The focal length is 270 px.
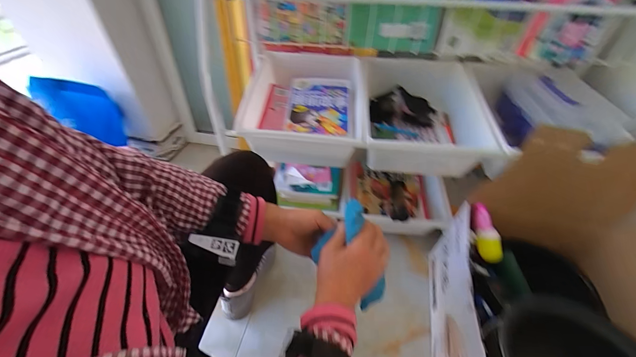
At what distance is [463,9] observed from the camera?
483 mm

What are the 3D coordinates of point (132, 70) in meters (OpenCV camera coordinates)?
(-0.645, -0.374, 0.933)

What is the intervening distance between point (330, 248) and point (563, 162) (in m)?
0.540

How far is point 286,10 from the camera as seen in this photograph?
56.1 cm

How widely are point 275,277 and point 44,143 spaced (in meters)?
0.664

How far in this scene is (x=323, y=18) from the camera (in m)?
0.564

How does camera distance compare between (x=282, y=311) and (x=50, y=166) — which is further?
(x=282, y=311)

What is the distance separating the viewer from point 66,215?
0.188 m

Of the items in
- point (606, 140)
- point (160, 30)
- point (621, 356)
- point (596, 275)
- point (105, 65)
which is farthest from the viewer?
point (160, 30)

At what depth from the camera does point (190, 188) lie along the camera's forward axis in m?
0.355

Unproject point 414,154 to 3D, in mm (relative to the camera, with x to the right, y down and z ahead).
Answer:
(204, -51, 569)

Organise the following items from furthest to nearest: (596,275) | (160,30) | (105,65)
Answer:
1. (160,30)
2. (105,65)
3. (596,275)

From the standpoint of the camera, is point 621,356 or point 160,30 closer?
point 621,356

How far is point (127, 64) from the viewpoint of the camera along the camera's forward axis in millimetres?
913

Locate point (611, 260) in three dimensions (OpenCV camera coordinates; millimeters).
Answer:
(635, 178, 583)

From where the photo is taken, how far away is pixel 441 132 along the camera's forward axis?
28.78 inches

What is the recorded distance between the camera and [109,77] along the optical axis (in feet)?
2.706

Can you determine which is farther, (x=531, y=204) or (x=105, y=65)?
(x=105, y=65)

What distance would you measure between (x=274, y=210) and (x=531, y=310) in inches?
18.78

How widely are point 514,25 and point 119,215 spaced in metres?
0.690

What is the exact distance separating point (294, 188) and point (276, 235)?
343 millimetres

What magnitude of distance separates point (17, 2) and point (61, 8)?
0.086m

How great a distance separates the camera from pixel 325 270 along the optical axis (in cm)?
32.5
